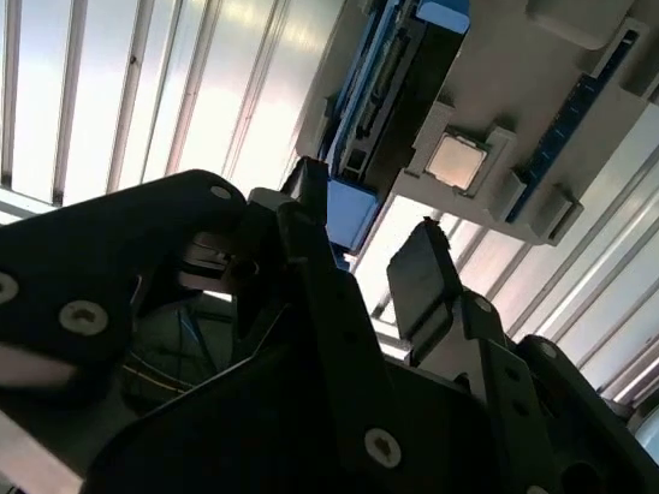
Operator: Need the closer of point (574, 284) and point (1, 385) to the camera.
Robot: Point (1, 385) is the nearer one.
Operator: Need the closer of the disk at (385, 90) and point (6, 75) to the camera.
Robot: The disk at (385, 90) is the nearer one.
Operator: Need the closer of point (150, 170) and point (141, 410) to the camera.
Robot: Point (141, 410) is the nearer one.
Operator: Tell me the distance between the camera and point (262, 77). Use m.
Robot: I'd say 0.322 m.
Operator: In the actual world, point (6, 75) is how far from the disk at (385, 90)? Use m.
Robot: My estimate is 0.299 m.
Operator: How much distance separates the camera from point (281, 66)? Use m.
Robot: It's roughly 0.317 m from the lens.
Operator: what's the real distance point (262, 77) to point (150, 170)
Use m.
Robot: Around 0.114 m.
Operator: How much is the distance from point (1, 385) to point (141, 410)? Use m.
Robot: It comes to 0.018 m.
